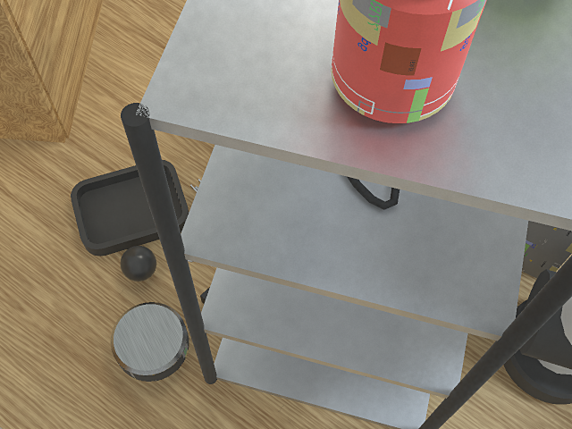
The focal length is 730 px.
The physical width of the ball comes out to 4.1 centimetres.
The ball located at 138,264 and the can located at 150,341 sit about 9.4 centimetres from each other.
From where the picture was taken, the can is about 80.6 centimetres away.
The range from the camera to the tray is 91.8 centimetres.
